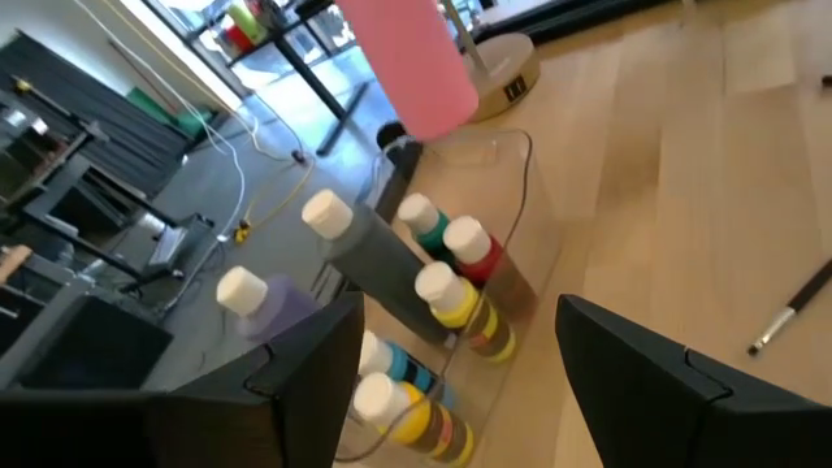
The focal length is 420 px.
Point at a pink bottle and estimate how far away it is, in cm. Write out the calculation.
Position in the image: (399, 27)
Edges: (377, 75), (450, 35)
Span in the image = sqrt((450 - 377)**2 + (75 - 35)**2) = 83 px
Actual span ~ 5.3 cm
Depth = focal length * actual span / span in the image = 420 * 5.3 / 83 = 26.8 cm
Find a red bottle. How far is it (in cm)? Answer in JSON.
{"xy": [486, 265], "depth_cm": 29.3}
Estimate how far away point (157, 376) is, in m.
2.258
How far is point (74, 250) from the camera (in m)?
2.841
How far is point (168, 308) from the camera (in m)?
2.657
